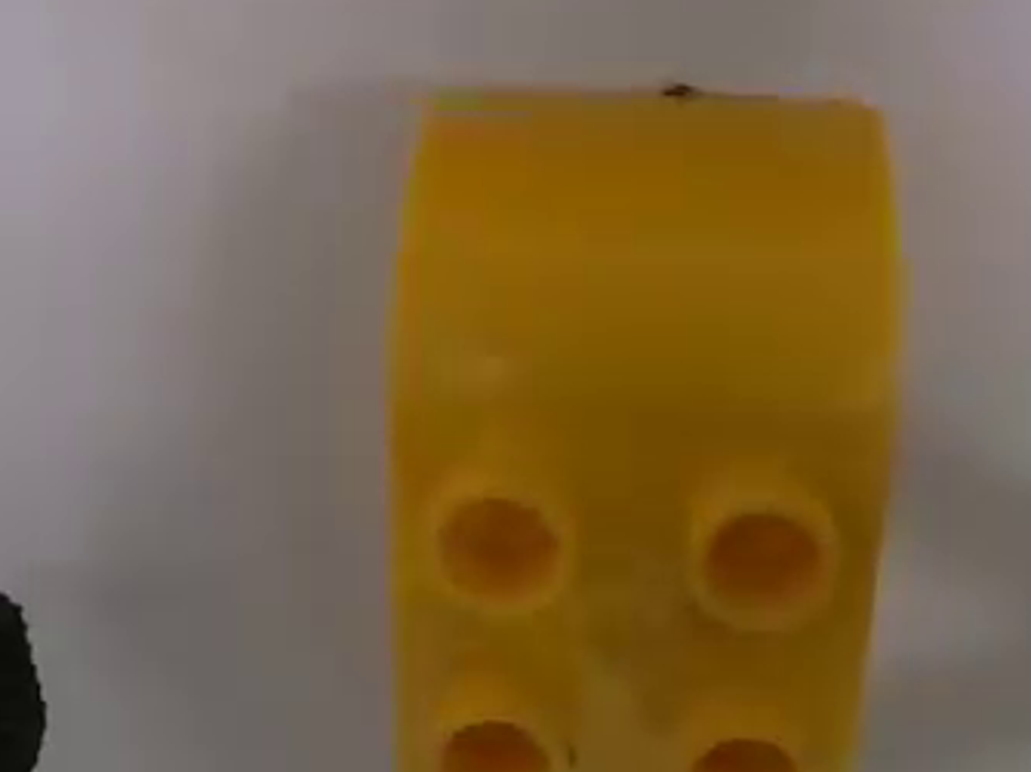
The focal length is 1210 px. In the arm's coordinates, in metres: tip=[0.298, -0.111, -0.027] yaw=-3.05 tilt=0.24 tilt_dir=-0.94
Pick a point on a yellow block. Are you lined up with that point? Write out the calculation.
Yellow block: at (647, 490)
Going straight down, the gripper lands at: (614, 656)
Offset right in the image: about 0.004 m
Offset up in the image: about 0.022 m
Image right, in the arm's axes = (cos(yaw), sin(yaw)) = (cos(-3.05), sin(-3.05)) = (-0.996, -0.091)
Image up, in the arm's axes = (-sin(yaw), cos(yaw)) = (0.091, -0.996)
Move = offset right * image right + offset up * image up = 0.004 * (-0.996, -0.091) + 0.022 * (0.091, -0.996) = (-0.002, -0.022) m
Goal = tip + move = (0.298, -0.111) + (-0.002, -0.022) = (0.296, -0.133) m
Distance to move = sqrt((-0.002)^2 + (-0.022)^2) = 0.022 m
Lined up (within 0.02 m)? 0.022 >= 0.02, so no
